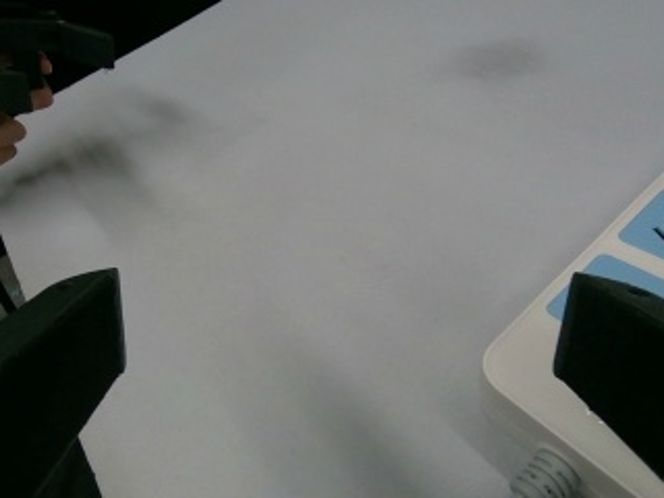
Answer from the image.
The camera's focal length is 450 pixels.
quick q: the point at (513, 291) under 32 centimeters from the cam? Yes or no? yes
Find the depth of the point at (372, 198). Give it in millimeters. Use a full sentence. The point at (372, 198) has a depth from the camera of 261 millimeters.
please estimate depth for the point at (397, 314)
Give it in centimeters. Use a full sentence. From the lens, the point at (397, 314) is about 20.7 centimeters away.
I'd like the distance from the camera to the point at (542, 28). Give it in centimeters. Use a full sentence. The point at (542, 28) appears at a camera distance of 33.6 centimeters.
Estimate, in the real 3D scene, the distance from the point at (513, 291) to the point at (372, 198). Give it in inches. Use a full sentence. The real-world distance between the point at (513, 291) and the point at (372, 198) is approximately 3.7 inches.
